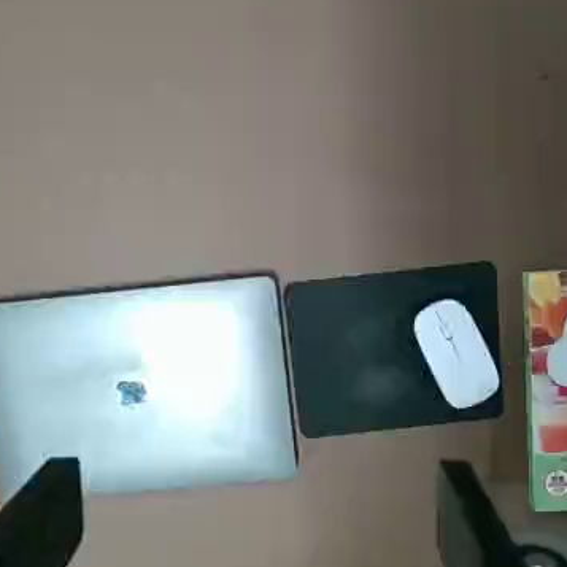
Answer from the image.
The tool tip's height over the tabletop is 44.8 cm.
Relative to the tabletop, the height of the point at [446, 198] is 0.0 cm.
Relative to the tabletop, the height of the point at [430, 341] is 2.3 cm.
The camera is 59.3 cm above the tabletop.
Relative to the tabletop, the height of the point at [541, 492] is 3.0 cm.
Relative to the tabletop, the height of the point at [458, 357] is 2.3 cm.
